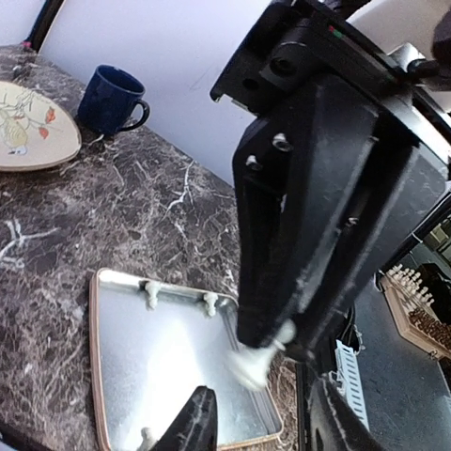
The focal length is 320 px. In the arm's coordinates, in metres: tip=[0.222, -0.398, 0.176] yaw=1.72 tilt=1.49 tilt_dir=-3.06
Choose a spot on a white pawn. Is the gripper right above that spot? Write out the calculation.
White pawn: pixel (249, 364)
Going straight down, the gripper lands at: (264, 397)
Gap right in the picture ≈ -0.012 m
Gap up in the picture ≈ 0.004 m
Picture right, in the arm's axes = (cos(yaw), sin(yaw)) = (cos(1.72), sin(1.72)) = (-0.149, 0.989)
Picture up, in the arm's axes = (-sin(yaw), cos(yaw)) = (-0.989, -0.149)
Move = gap right * picture right + gap up * picture up = -0.012 * (-0.149, 0.989) + 0.004 * (-0.989, -0.149) = (-0.002, -0.012) m
Goal = tip + move = (0.222, -0.398) + (-0.002, -0.012) = (0.220, -0.410) m
Length of the move = sqrt((-0.002)^2 + (-0.012)^2) = 0.012 m
Lined up (within 0.02 m)? 0.012 < 0.02, so yes
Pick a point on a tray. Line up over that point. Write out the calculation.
Tray: pixel (153, 356)
Going straight down, the gripper lands at: (264, 397)
Gap right in the picture ≈ 0.005 m, ignoring height (the point only appears left of the landing spot because of the viewpoint)
Gap up in the picture ≈ 0.113 m
Picture right, in the arm's axes = (cos(yaw), sin(yaw)) = (cos(1.72), sin(1.72)) = (-0.149, 0.989)
Picture up, in the arm's axes = (-sin(yaw), cos(yaw)) = (-0.989, -0.149)
Move = gap right * picture right + gap up * picture up = 0.005 * (-0.149, 0.989) + 0.113 * (-0.989, -0.149) = (-0.113, -0.012) m
Goal = tip + move = (0.222, -0.398) + (-0.113, -0.012) = (0.109, -0.410) m
Length of the move = sqrt((-0.113)^2 + (-0.012)^2) = 0.114 m
Lined up before moving (within 0.02 m)? 0.114 >= 0.02, so no
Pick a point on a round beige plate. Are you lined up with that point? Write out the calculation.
Round beige plate: pixel (17, 131)
Going straight down, the gripper lands at: (264, 397)
Gap right in the picture ≈ -0.263 m
Gap up in the picture ≈ 0.272 m
Picture right, in the arm's axes = (cos(yaw), sin(yaw)) = (cos(1.72), sin(1.72)) = (-0.149, 0.989)
Picture up, in the arm's axes = (-sin(yaw), cos(yaw)) = (-0.989, -0.149)
Move = gap right * picture right + gap up * picture up = -0.263 * (-0.149, 0.989) + 0.272 * (-0.989, -0.149) = (-0.230, -0.301) m
Goal = tip + move = (0.222, -0.398) + (-0.230, -0.301) = (-0.008, -0.699) m
Length of the move = sqrt((-0.230)^2 + (-0.301)^2) = 0.379 m
Lined up (within 0.02 m)? 0.379 >= 0.02, so no
